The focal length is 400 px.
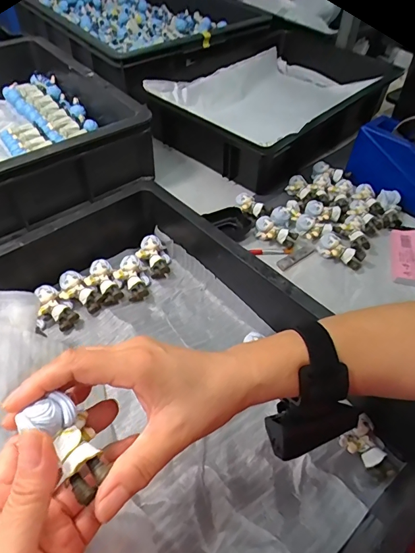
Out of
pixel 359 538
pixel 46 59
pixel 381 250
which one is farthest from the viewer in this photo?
pixel 46 59

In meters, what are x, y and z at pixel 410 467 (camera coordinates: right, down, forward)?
(0.178, 0.167, 0.348)

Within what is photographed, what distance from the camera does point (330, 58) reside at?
2.498 ft

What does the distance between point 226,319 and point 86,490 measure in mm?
293

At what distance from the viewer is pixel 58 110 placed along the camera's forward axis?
0.684m

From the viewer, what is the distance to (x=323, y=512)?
34.2cm

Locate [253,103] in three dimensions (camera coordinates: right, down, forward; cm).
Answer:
(9.2, -34.8, 79.5)

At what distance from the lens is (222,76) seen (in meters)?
0.763

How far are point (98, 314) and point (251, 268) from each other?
0.194m

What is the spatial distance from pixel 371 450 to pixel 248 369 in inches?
7.09

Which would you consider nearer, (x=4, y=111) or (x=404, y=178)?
(x=404, y=178)

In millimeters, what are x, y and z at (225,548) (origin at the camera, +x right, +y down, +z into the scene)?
(15, 219, 319)

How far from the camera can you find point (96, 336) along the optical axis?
1.514 feet

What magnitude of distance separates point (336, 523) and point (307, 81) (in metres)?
0.745

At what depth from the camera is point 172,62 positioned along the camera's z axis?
71.9 cm

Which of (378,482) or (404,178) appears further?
(404,178)

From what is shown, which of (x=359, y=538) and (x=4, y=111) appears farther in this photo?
(x=4, y=111)

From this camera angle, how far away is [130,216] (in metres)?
0.548

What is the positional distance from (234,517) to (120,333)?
22.4cm

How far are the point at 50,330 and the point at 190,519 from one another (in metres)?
0.252

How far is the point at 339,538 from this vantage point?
1.064 ft

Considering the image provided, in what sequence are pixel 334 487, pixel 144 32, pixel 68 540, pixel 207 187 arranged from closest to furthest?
pixel 68 540, pixel 334 487, pixel 207 187, pixel 144 32

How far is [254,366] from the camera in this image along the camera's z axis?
0.272 metres
